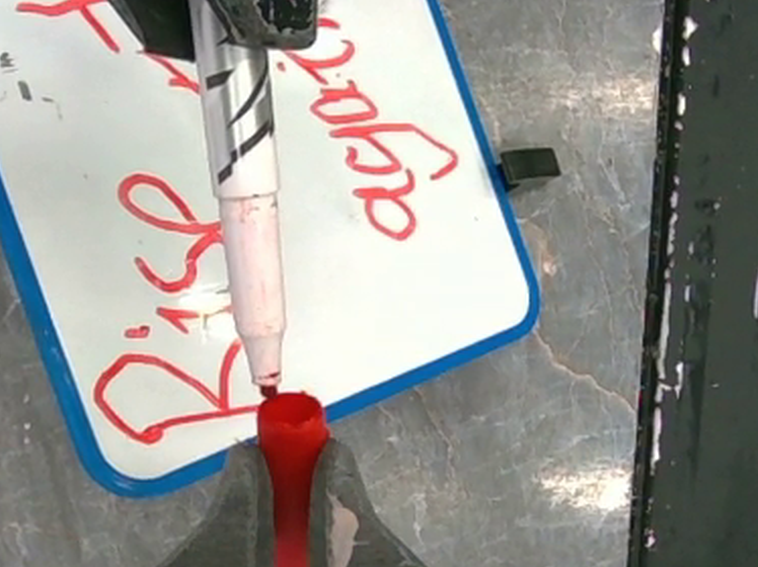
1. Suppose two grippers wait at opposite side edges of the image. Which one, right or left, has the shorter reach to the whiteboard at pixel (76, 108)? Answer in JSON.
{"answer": "left"}
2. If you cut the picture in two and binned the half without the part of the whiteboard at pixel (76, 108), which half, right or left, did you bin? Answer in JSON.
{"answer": "right"}
